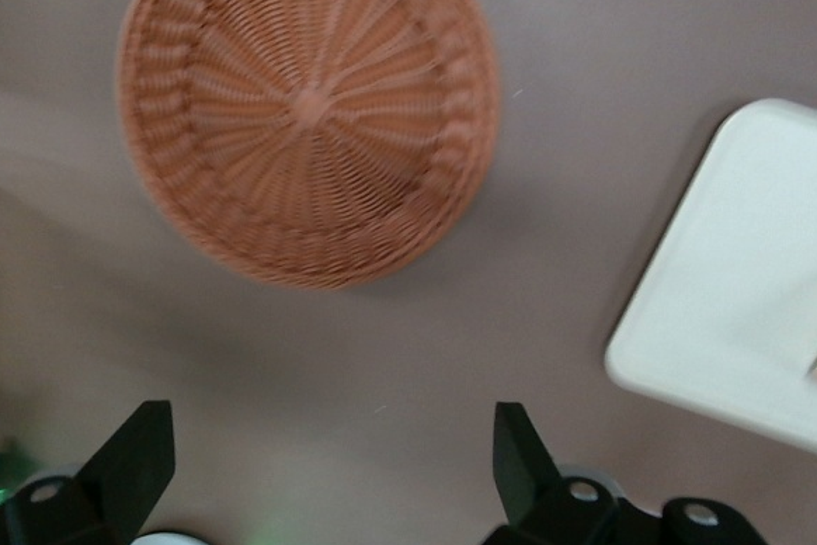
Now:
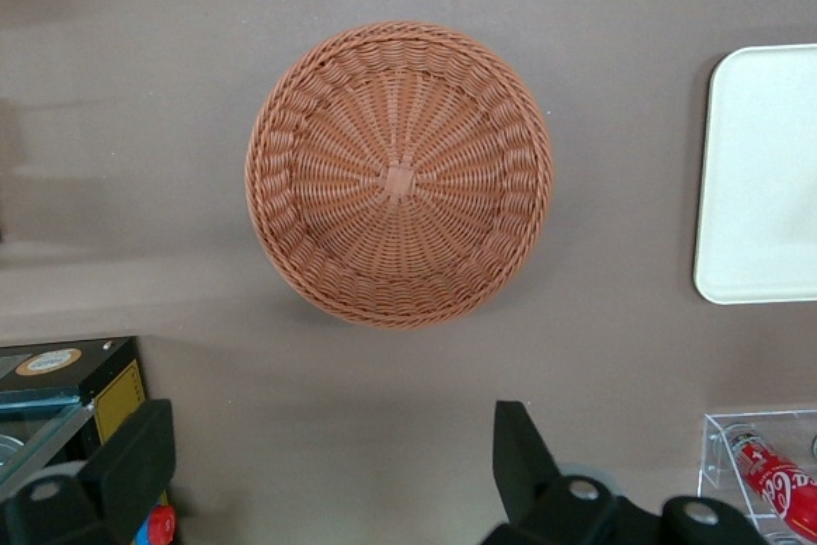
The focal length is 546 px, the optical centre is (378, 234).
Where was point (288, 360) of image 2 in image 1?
[133, 265]
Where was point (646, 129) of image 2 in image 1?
[622, 157]
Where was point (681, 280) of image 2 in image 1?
[594, 342]
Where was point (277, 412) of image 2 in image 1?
[106, 316]
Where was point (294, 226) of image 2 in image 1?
[172, 117]
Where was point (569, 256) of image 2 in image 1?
[480, 268]
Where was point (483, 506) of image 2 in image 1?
[301, 490]
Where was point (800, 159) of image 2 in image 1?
[782, 258]
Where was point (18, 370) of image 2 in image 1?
out of view
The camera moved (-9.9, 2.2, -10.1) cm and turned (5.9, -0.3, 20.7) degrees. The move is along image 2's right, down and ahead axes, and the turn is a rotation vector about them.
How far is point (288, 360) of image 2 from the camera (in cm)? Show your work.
Same point in image 1: (133, 265)
Lens distortion: small
Corrected for the turn = (133, 265) rotated by (-5.9, 0.3, -20.7) degrees = (169, 407)
Disparity in x = 169 - 288 = -119 px
Pixels from centre = 169 - 378 = -209 px
Depth = (focal length × move right - pixels from centre × move ahead) / disparity = (546 × (-9.9) - (-209) × (-10.1)) / (-119) = (-5405.4 - 2110.9) / (-119) = -7516.3 / (-119) = 63.2 cm
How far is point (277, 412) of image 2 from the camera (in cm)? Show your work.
Same point in image 1: (106, 316)
Lens distortion: small
Corrected for the turn = (106, 316) rotated by (-5.9, 0.3, -20.7) degrees = (159, 467)
Disparity in x = 159 - 277 = -118 px
Pixels from centre = 159 - 378 = -219 px
Depth = (focal length × move right - pixels from centre × move ahead) / disparity = (546 × (-9.9) - (-219) × (-10.1)) / (-118) = (-5405.4 - 2211.9) / (-118) = -7617.3 / (-118) = 64.6 cm
